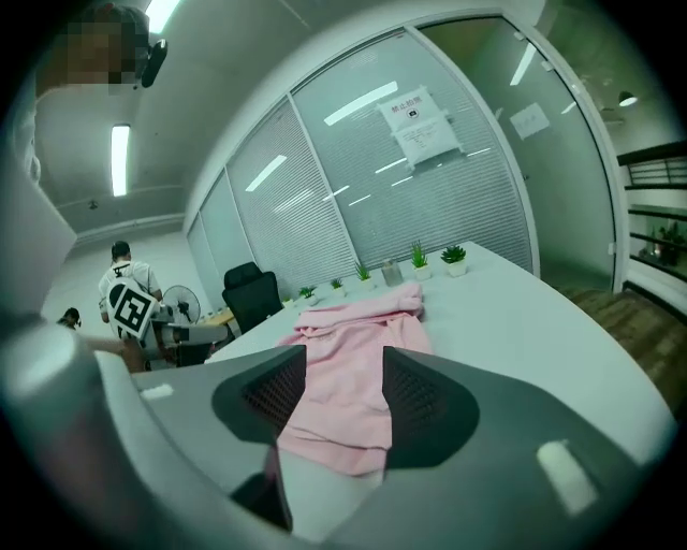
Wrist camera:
Looking at point [442, 378] and point [192, 268], what sits nearer the lens is point [442, 378].
In this image, the depth of point [319, 215] is roughly 1141 millimetres.
Point [393, 252] sits 1004 millimetres from the camera.
Point [277, 372] and point [425, 329] are 289 millimetres apart.
